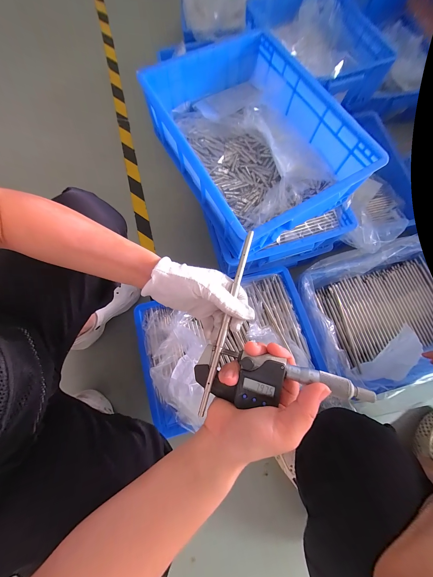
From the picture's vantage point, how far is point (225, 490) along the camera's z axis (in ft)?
0.55

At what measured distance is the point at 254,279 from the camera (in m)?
0.53

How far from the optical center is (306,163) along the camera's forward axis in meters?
0.41

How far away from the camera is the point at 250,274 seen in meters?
0.52

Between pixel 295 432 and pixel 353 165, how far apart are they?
0.47 metres

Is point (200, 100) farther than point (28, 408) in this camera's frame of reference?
Yes

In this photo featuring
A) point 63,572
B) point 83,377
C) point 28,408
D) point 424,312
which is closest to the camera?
point 63,572

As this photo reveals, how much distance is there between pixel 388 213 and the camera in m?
0.56

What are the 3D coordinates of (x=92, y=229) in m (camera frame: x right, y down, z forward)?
(-0.139, -0.066, 0.224)

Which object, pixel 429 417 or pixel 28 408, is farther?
pixel 429 417

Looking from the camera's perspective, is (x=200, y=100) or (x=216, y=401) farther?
(x=200, y=100)

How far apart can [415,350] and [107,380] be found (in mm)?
813

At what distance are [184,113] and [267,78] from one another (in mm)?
200

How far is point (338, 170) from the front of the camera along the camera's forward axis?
41.7cm

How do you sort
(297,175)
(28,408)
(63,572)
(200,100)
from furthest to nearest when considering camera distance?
(200,100) > (297,175) > (28,408) > (63,572)

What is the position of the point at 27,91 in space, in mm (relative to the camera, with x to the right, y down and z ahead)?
(-861, -900, 911)

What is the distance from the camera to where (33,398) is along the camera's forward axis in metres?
0.26

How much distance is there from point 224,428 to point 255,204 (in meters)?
0.39

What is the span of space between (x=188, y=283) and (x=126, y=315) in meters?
0.54

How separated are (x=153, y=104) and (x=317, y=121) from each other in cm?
32.2

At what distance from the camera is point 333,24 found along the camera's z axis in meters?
0.59

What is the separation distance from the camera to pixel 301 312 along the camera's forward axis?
19.42 inches

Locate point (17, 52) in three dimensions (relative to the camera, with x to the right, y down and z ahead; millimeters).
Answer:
(-762, -905, 766)
